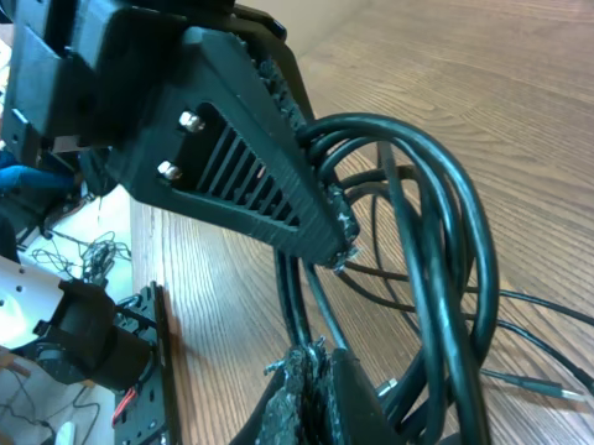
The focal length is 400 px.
The distance from the camera to the surface at 522,215 is 38.1 cm.
The surface at 232,279 sits 56.3 cm from the camera.
From the look of it, the surface at 287,270 is 15.5 cm from the camera.
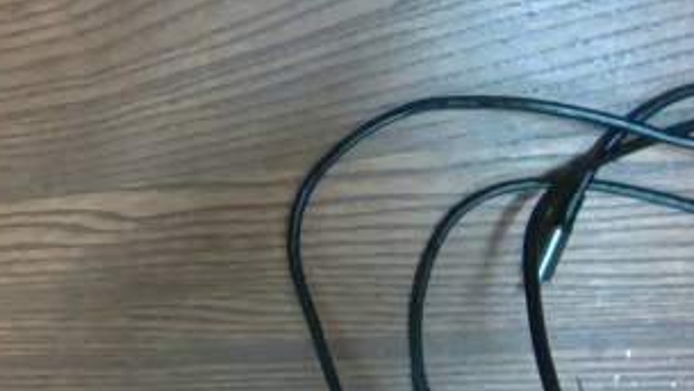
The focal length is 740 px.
The distance from the camera to the surface at 499,244 is 30.3 cm.
The surface at 560,328 sits 30.5 cm from the camera.
From the look of it, the surface at 37,19 is 30.6 cm from the camera.
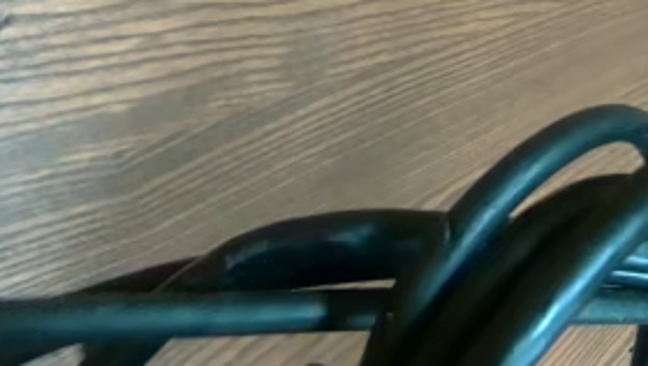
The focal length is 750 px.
The distance from the camera to the surface at 77,156 is 33.9 cm.
The surface at 119,249 sits 35.2 cm from the camera.
From the look of it, the surface at 1,276 is 31.8 cm from the camera.
